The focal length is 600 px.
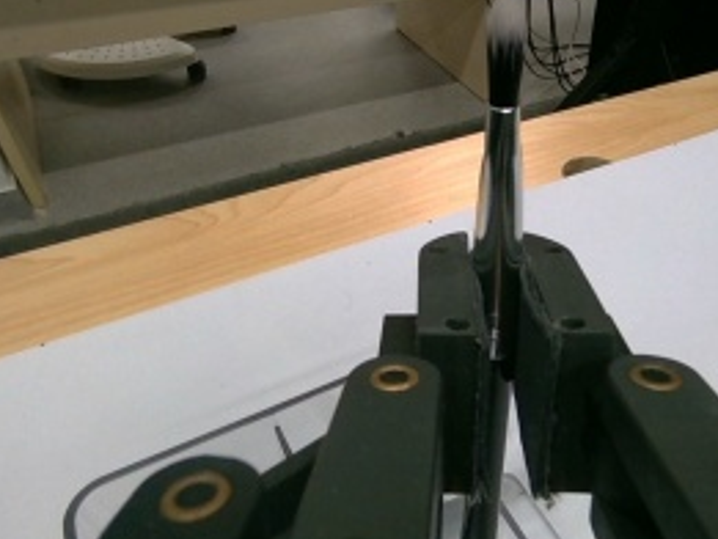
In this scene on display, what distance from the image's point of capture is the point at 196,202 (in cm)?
137.0

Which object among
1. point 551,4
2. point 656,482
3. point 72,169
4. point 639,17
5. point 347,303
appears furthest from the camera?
point 551,4

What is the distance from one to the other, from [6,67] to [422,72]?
1072 mm

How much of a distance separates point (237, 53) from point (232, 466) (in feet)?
6.55

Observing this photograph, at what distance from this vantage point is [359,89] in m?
1.72

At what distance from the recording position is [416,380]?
0.237ft

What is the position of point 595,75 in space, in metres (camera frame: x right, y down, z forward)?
(0.570, -0.468, 1.368)

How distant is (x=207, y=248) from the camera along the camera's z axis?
0.36 meters

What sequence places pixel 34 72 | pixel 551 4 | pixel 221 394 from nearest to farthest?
pixel 221 394, pixel 551 4, pixel 34 72

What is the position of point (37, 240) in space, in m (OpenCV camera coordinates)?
(-0.651, -0.061, 1.297)

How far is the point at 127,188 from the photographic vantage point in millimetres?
1411

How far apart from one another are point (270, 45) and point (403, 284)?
71.40 inches

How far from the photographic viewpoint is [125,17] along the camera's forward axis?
120.0 centimetres

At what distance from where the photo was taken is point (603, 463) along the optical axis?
74mm

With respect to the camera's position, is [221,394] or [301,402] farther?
[221,394]

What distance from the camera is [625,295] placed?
0.30 m

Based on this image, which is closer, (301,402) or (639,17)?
(301,402)

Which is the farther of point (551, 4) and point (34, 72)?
point (34, 72)

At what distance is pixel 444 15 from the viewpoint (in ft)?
5.70

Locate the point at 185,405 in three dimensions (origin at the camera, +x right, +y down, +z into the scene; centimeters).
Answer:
(-7.2, 5.7, 26.4)

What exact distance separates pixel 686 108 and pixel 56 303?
48.3 centimetres

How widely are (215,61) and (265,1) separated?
633 mm

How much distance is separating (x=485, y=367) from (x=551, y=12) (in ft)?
6.08
